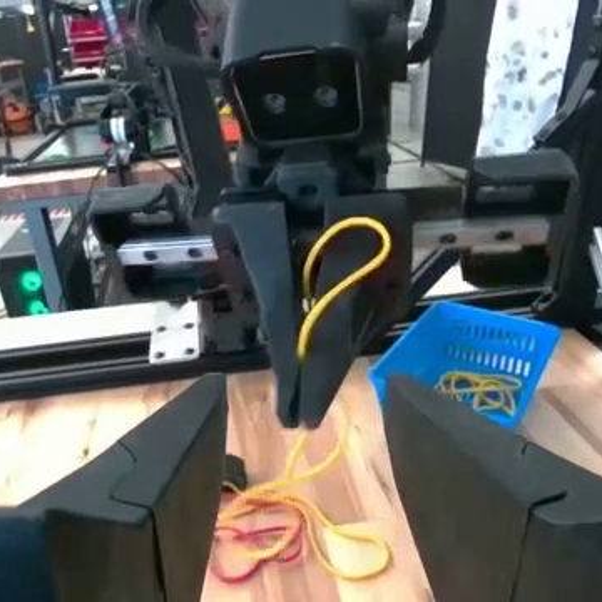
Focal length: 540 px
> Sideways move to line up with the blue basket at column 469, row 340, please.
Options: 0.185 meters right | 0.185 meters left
0.185 meters right
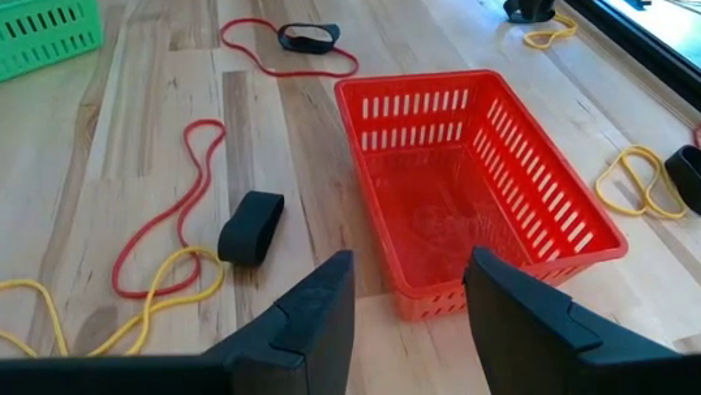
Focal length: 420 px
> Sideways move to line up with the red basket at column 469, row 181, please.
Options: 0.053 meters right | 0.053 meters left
0.053 meters right
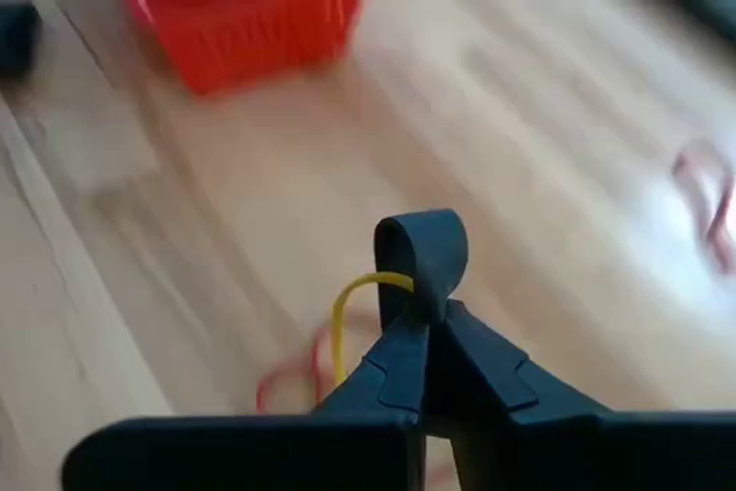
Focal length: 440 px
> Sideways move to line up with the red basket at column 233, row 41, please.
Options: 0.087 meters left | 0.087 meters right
0.087 meters left
